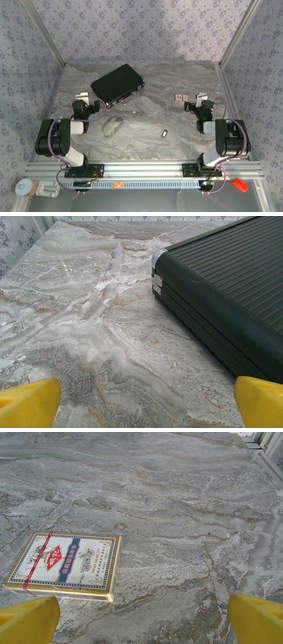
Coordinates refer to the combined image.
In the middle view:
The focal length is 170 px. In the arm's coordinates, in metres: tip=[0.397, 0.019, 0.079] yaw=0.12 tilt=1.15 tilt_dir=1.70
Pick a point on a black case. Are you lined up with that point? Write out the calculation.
Black case: at (230, 291)
Spot straight below the gripper: (148, 414)
Offset right in the image: about 0.064 m
Offset up in the image: about 0.070 m
Image right, in the arm's axes = (cos(yaw), sin(yaw)) = (cos(0.12), sin(0.12)) = (0.993, 0.120)
Image up, in the arm's axes = (-sin(yaw), cos(yaw)) = (-0.120, 0.993)
Move = offset right * image right + offset up * image up = 0.064 * (0.993, 0.120) + 0.070 * (-0.120, 0.993) = (0.055, 0.077) m
Goal = tip + move = (0.397, 0.019) + (0.055, 0.077) = (0.452, 0.096) m
Length of the move = sqrt(0.055^2 + 0.077^2) = 0.095 m
Lined up (within 0.02 m)? 0.095 >= 0.02, so no
